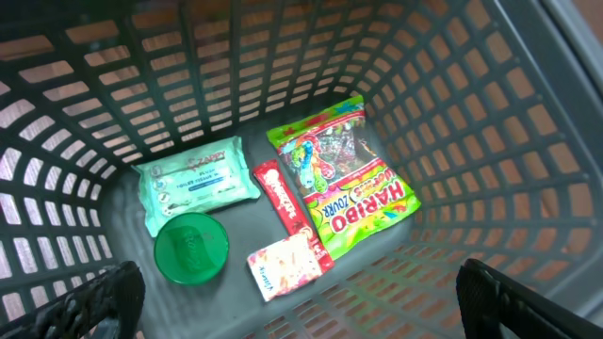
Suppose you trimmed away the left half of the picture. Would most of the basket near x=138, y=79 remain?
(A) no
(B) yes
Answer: A
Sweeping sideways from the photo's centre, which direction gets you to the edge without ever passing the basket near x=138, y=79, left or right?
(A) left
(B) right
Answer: B
